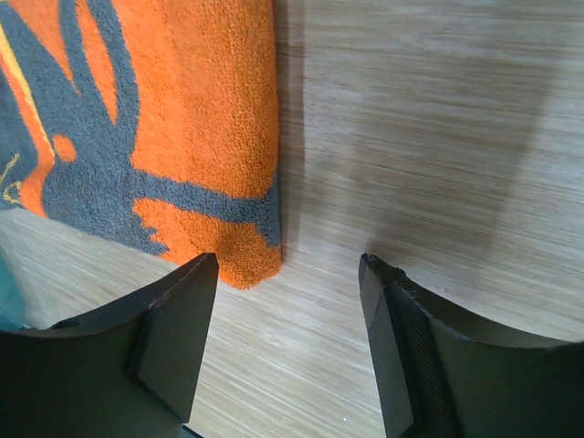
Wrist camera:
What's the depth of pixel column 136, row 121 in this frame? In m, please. The depth is 0.158 m.
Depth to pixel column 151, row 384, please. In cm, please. Roughly 8.2 cm.
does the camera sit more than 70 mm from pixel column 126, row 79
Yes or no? yes
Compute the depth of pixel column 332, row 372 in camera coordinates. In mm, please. Its depth is about 198 mm.
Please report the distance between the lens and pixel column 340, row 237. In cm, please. Approximately 15.3 cm.
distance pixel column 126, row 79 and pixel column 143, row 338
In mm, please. About 116 mm.
